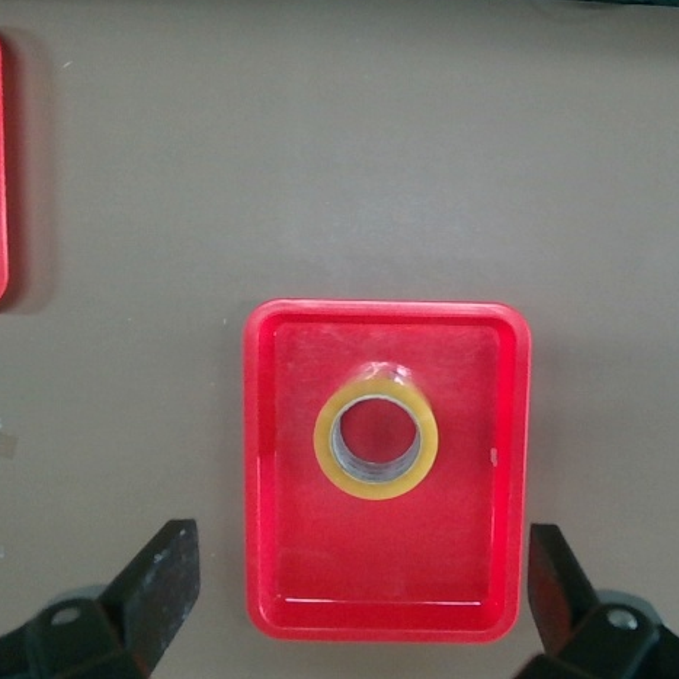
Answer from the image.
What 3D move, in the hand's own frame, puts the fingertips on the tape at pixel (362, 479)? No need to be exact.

3 centimeters left, then 12 centimeters down, then 34 centimeters forward

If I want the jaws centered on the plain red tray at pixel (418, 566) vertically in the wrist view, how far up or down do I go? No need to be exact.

22 centimeters down

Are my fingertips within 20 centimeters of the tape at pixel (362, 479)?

no

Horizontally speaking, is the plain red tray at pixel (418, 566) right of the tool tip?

yes

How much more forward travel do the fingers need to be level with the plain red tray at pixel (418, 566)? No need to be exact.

38 centimeters

